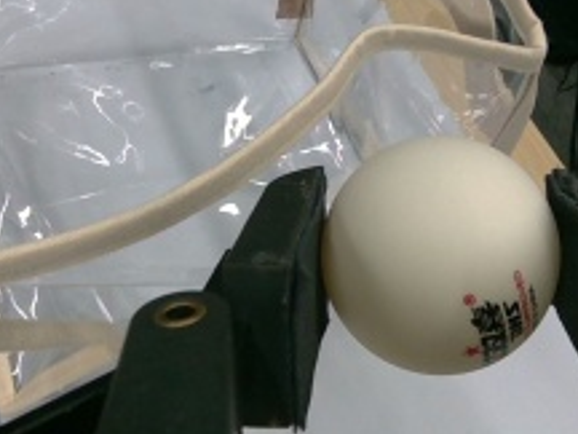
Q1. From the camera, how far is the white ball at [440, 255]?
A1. Approximately 6.8 cm

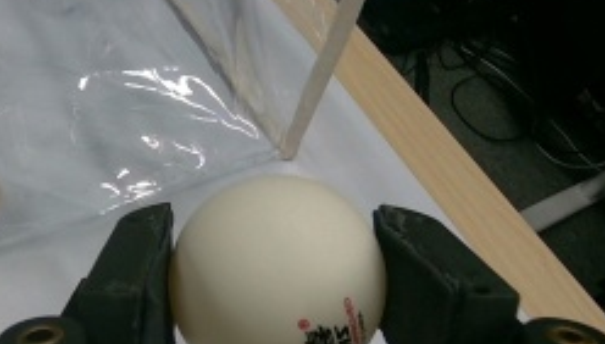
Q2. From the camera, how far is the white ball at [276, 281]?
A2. Approximately 6.9 cm

